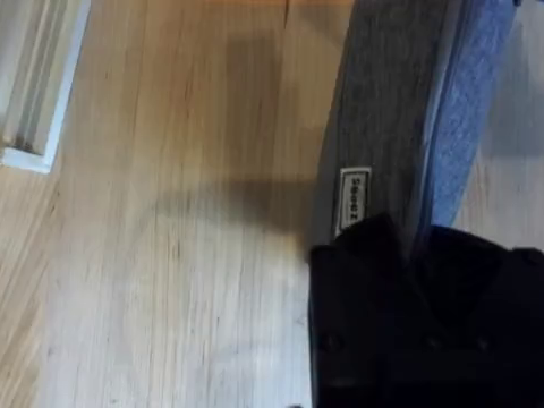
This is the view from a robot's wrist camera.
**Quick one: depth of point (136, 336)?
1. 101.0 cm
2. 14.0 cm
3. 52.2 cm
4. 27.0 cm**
4

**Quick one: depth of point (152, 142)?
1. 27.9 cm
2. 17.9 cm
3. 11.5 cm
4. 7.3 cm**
1

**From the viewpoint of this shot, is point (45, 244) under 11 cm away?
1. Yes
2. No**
2

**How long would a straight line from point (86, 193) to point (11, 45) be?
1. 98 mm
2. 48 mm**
1

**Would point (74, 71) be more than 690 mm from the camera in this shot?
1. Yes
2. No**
2

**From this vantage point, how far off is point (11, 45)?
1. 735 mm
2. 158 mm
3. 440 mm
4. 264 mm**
4

